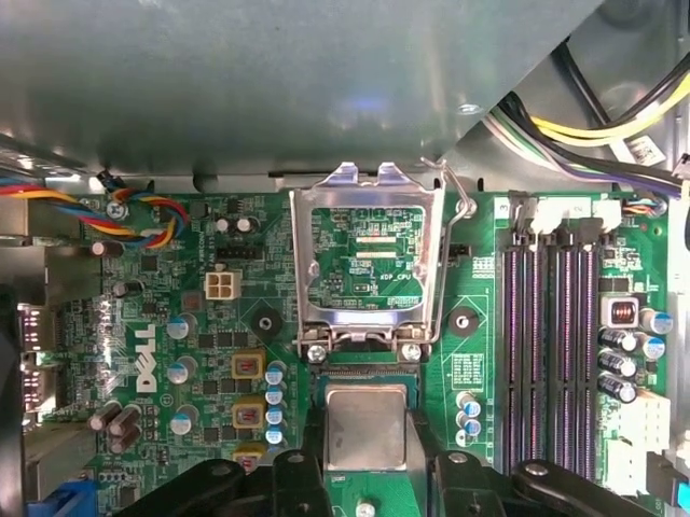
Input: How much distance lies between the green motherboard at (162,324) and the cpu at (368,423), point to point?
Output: 8.6 cm
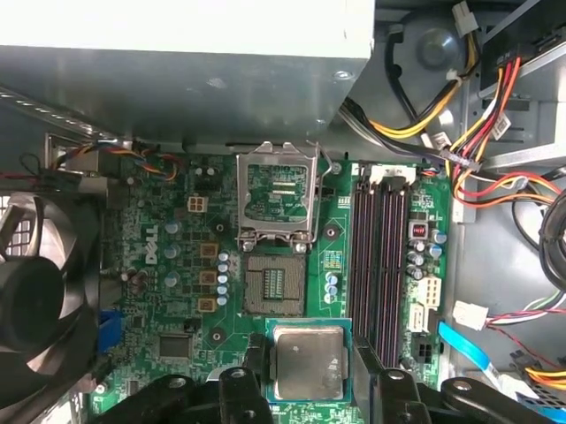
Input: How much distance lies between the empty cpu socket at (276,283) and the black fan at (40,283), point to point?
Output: 13.5 cm
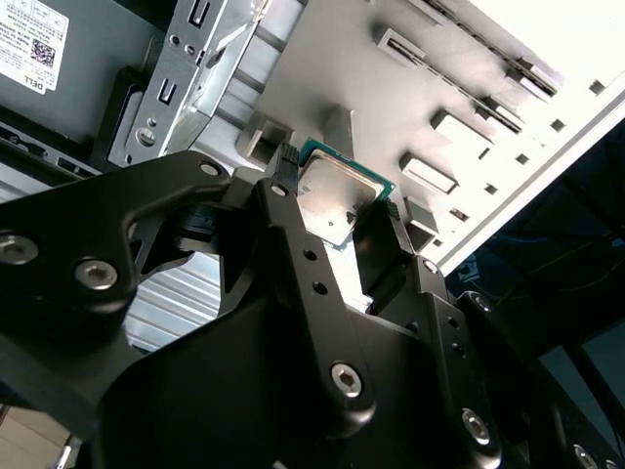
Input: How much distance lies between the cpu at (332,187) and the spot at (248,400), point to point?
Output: 9.5 cm
